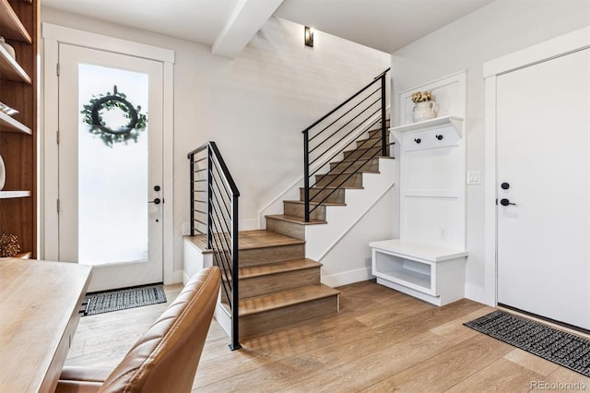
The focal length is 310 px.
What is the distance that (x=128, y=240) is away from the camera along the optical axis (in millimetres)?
3090

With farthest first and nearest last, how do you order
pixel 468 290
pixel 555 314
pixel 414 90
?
pixel 414 90 → pixel 468 290 → pixel 555 314

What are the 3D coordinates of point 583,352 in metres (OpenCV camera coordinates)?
(1.79, 0.97, 1.92)

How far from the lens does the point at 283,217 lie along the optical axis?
141 inches

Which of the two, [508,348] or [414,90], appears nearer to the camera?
[508,348]

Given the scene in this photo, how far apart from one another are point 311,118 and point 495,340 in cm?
307

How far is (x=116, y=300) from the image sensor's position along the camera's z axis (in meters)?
2.80

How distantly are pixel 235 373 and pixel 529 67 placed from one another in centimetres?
309

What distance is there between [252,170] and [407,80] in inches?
81.5

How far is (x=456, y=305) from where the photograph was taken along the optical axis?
2.73 meters

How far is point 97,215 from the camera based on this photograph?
297 cm

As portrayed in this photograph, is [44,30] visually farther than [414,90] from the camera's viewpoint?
No

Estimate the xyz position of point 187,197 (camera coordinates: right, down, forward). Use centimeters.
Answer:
(-117, 2, 337)

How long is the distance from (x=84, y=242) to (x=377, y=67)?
14.6 feet

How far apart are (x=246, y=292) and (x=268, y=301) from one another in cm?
20

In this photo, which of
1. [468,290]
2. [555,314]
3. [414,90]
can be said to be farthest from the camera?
[414,90]

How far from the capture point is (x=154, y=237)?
3.20m

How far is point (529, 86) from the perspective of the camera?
2471mm

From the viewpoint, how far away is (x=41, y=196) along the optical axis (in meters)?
2.74

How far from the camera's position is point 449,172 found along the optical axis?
3.07 meters

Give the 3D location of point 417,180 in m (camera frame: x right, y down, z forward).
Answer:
(1.35, -0.18, 3.42)

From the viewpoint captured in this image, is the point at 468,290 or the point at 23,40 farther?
the point at 468,290

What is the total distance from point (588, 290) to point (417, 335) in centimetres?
125
